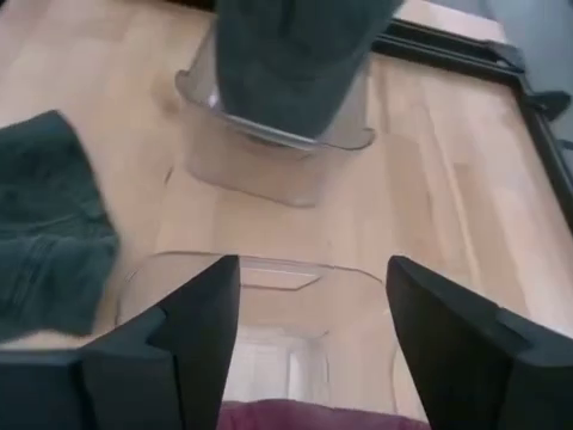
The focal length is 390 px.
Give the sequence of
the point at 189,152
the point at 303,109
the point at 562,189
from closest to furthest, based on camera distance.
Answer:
1. the point at 303,109
2. the point at 189,152
3. the point at 562,189

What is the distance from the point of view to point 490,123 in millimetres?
554

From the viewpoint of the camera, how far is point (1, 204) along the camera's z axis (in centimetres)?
27.7

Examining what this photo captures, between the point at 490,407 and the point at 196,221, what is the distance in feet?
1.031

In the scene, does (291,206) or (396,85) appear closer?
(291,206)

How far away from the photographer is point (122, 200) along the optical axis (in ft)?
1.136

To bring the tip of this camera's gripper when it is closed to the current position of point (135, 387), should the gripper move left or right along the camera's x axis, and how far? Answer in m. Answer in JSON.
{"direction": "left", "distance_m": 0.026}

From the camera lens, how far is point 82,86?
40.1 cm

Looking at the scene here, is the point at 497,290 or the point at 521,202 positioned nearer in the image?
the point at 497,290

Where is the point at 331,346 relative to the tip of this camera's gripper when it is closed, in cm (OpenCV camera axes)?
(3.0, 9.2, 21.9)

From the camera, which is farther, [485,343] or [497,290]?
[497,290]

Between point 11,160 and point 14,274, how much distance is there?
10.4 cm

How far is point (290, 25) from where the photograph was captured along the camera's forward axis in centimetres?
27.8

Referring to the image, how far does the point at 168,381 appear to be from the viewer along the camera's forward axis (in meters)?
0.061

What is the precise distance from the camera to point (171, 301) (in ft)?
0.255

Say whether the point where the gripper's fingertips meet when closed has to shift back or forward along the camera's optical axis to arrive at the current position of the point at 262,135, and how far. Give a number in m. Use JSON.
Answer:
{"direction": "forward", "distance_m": 0.209}

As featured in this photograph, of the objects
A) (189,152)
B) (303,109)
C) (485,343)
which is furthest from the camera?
(189,152)

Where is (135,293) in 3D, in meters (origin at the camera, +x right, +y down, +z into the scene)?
(-0.121, 0.063, 0.308)

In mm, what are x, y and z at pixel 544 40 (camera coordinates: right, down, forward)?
(1752, -1187, 2688)

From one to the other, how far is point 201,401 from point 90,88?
1.354 feet

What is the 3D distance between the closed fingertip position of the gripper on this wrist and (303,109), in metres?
0.233

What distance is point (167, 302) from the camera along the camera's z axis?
3.03 inches

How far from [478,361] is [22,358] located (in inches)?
2.61

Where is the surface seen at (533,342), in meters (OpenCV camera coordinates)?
(0.039, 0.020, 0.063)

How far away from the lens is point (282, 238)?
1.215 ft

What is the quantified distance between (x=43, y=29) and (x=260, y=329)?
409 millimetres

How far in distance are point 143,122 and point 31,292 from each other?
210mm
